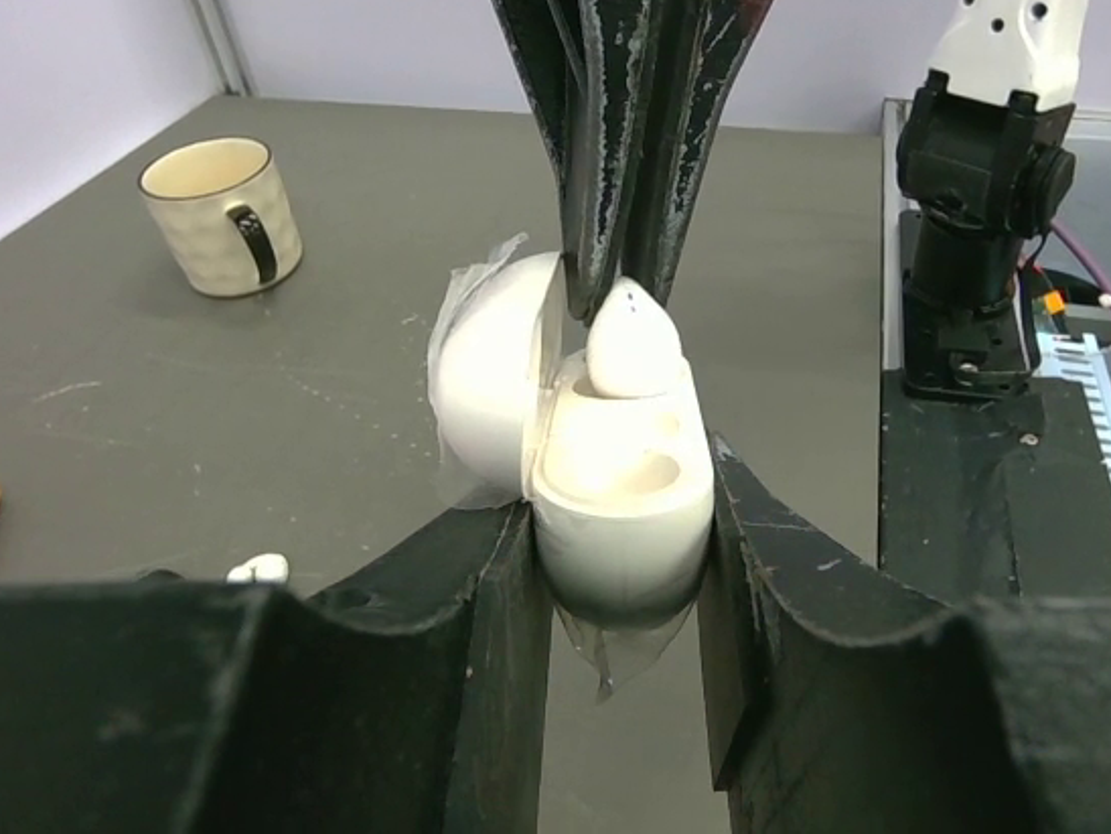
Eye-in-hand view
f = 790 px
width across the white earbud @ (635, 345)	1.5 cm.
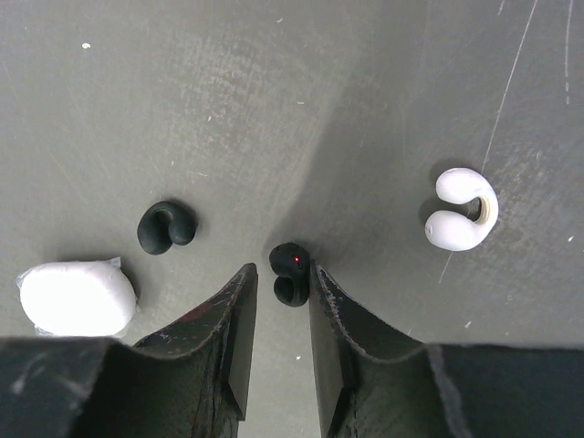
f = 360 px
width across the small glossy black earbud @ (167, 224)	2.6 cm.
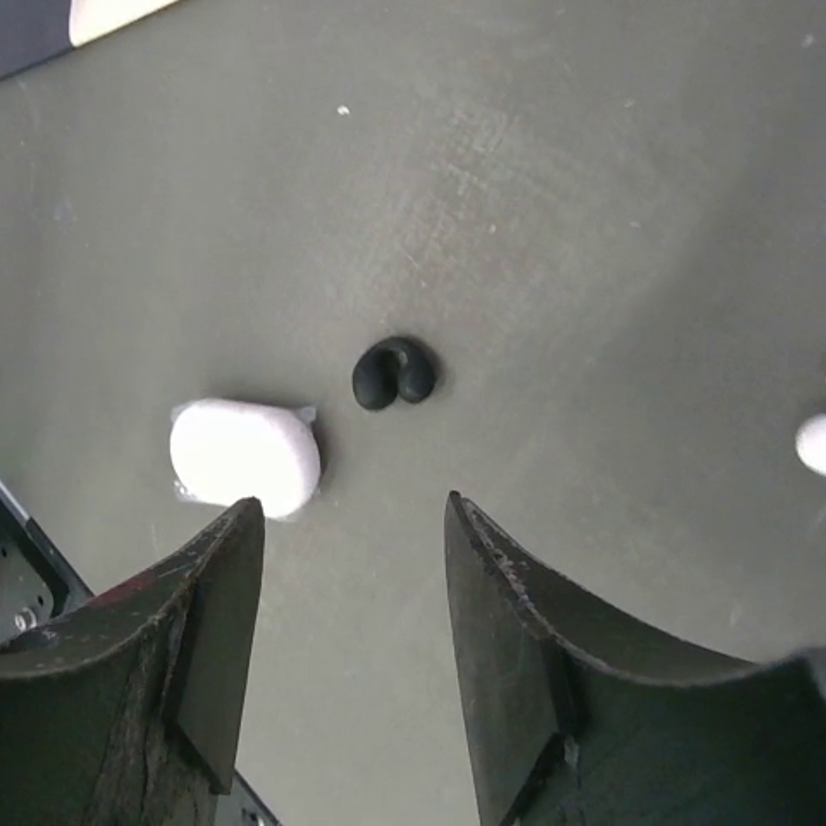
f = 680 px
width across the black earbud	1.8 cm.
